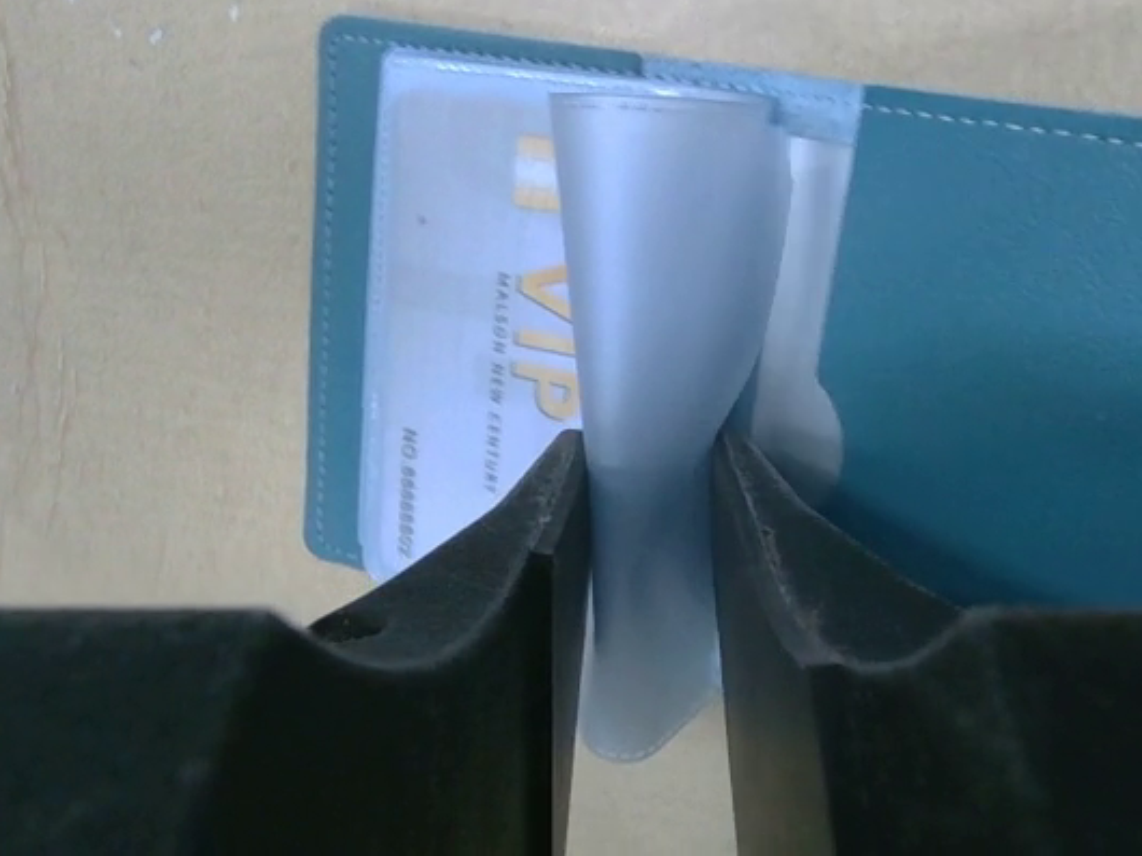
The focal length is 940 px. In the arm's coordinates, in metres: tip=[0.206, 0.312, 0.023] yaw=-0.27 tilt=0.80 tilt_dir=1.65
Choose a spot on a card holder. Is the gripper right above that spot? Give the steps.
Card holder: at (1065, 359)
Where the gripper would land: (651, 449)
Offset right in the picture ≈ 0.060 m
Offset up in the picture ≈ 0.018 m
Picture right, in the arm's axes = (cos(yaw), sin(yaw)) = (cos(-0.27), sin(-0.27)) = (0.964, -0.267)
Picture up, in the arm's axes = (-sin(yaw), cos(yaw)) = (0.267, 0.964)
Move = offset right × picture right + offset up × picture up = 0.060 × (0.964, -0.267) + 0.018 × (0.267, 0.964) = (0.063, 0.001) m
New position = tip + move = (0.206, 0.312) + (0.063, 0.001) = (0.269, 0.313) m
Distance to move = √(0.063² + 0.001²) = 0.063 m
Lined up (within 0.02 m)? 0.063 ≥ 0.02, so no
